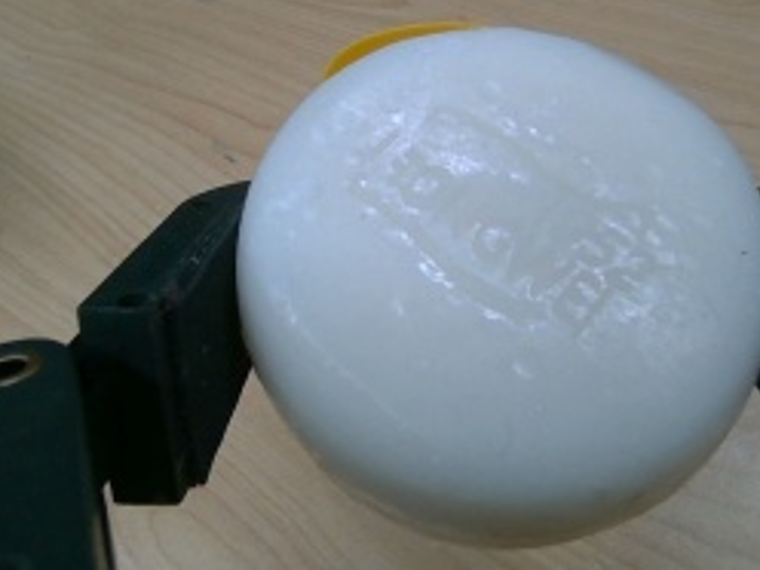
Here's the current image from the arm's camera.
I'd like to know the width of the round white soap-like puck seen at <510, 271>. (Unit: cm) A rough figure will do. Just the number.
6
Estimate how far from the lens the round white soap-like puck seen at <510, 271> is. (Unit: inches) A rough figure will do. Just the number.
3
